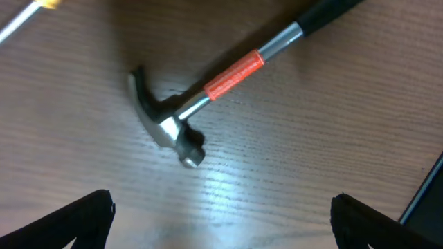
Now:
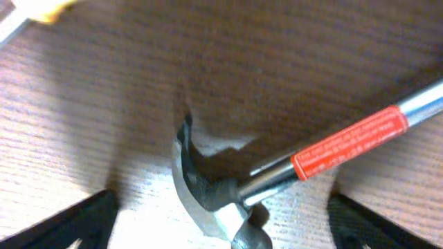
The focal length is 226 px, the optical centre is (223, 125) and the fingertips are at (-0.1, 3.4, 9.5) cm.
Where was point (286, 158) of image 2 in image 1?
[201, 88]
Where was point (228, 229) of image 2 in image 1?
[171, 137]
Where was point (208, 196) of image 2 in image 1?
[156, 117]
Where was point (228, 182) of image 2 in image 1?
[168, 107]
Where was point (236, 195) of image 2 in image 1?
[173, 113]
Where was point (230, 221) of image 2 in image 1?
[171, 130]
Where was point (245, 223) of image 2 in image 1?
[182, 133]
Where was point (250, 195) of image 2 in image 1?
[181, 112]
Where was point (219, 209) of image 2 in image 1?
[163, 121]
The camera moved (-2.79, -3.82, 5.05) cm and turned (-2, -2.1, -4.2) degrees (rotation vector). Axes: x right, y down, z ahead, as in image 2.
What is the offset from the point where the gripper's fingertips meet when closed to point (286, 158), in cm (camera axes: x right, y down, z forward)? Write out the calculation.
In image 1: (201, 88)
Lens distortion: small
Without the rotation = (201, 88) rotated by (2, 2.1, 4.2) degrees = (212, 79)
Shift in y = 79 - 158 = -79 px
Pixels from centre = 79 - 125 = -46 px
Depth = (focal length × move down - pixels from centre × move ahead) / shift = (226 × (-3.82) - (-46) × 5.05) / (-79) = (-863.32 - (-232.3)) / (-79) = -631.02 / (-79) = 8.0 cm
Right of the camera = (x - centre x) × depth / focal length = (286 - 223) × 8.0 / 226 = 2.2 cm
Down from the camera = (y - centre y) × depth / focal length = (158 - 125) × 8.0 / 226 = 1.2 cm
Offset = (right, down, depth) - fingertips = (2.2, 1.2, 8.0) - (-0.1, 3.4, 9.5) = (2.3, -2.2, -1.5) cm
Is that point where the fingertips would close? no
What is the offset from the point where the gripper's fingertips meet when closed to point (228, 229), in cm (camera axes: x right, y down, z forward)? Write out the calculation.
In image 1: (171, 137)
Lens distortion: small
Without the rotation = (171, 137) rotated by (2, 2.1, 4.2) degrees = (179, 126)
Shift in y = 126 - 229 = -103 px
Pixels from centre = 126 - 125 = 1 px
Depth = (focal length × move down - pixels from centre × move ahead) / shift = (226 × (-3.82) - 1 × 5.05) / (-103) = (-863.32 - 5.05) / (-103) = -868.37 / (-103) = 8.4 cm
Right of the camera = (x - centre x) × depth / focal length = (228 - 223) × 8.4 / 226 = 0.2 cm
Down from the camera = (y - centre y) × depth / focal length = (229 - 125) × 8.4 / 226 = 3.9 cm
Offset = (right, down, depth) - fingertips = (0.2, 3.9, 8.4) - (-0.1, 3.4, 9.5) = (0.3, 0.5, -1.1) cm
Is that point where the fingertips would close? yes
